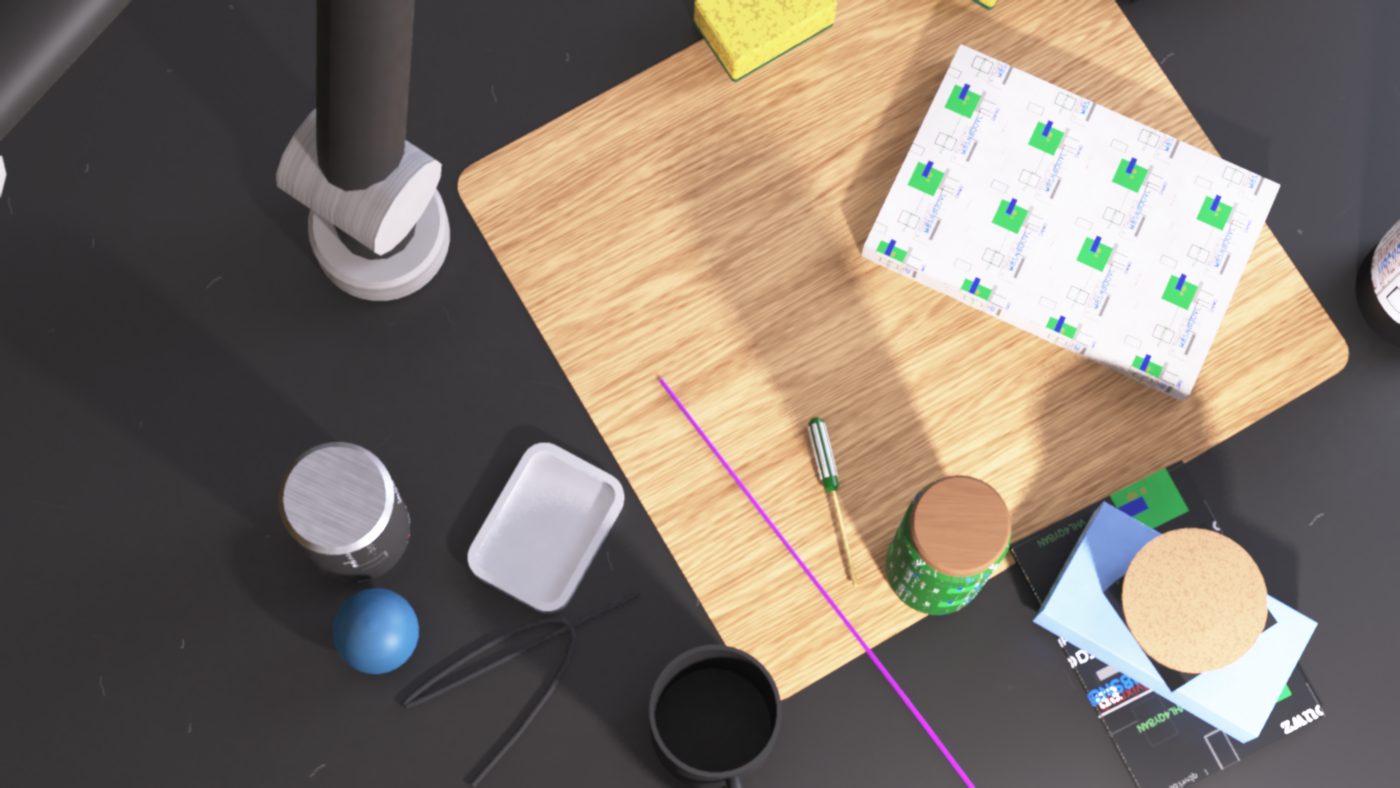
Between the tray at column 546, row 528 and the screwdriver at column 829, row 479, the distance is 0.20 m.
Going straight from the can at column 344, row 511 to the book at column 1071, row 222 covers 0.55 m.
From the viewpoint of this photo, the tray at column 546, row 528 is 1.62 m away.
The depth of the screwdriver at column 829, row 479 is 1.62 m.
